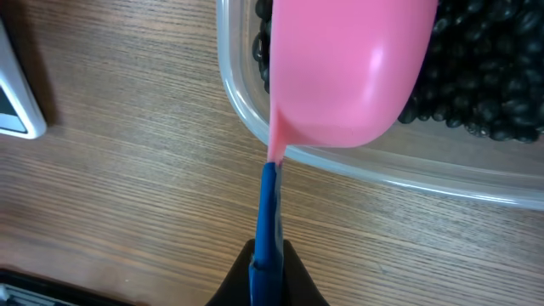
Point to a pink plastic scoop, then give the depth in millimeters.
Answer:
(348, 69), 90 millimeters

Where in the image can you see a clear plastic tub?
(357, 161)

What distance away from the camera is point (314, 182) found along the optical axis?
0.20 metres

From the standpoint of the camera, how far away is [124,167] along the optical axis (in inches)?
9.37

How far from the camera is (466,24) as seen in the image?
0.380 ft

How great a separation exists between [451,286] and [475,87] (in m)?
0.19

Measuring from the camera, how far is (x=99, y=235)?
0.988 feet

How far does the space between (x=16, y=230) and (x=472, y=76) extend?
46.8cm

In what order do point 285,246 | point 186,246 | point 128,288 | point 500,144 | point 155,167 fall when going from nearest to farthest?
point 285,246, point 500,144, point 155,167, point 186,246, point 128,288

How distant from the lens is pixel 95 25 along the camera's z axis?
0.18 m

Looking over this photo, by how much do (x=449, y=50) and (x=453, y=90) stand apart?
1.8 cm

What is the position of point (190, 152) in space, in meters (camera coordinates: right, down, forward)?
(-0.061, 0.000, 0.215)

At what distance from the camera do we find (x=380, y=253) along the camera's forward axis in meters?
0.23

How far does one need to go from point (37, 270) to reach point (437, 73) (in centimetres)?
50.9

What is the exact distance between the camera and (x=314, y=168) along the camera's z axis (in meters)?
0.20

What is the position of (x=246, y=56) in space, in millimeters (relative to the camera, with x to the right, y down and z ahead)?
(-8, -34, 97)

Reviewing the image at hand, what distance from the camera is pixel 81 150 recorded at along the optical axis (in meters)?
0.24

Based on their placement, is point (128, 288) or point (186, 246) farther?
point (128, 288)

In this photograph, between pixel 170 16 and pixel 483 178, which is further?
pixel 170 16
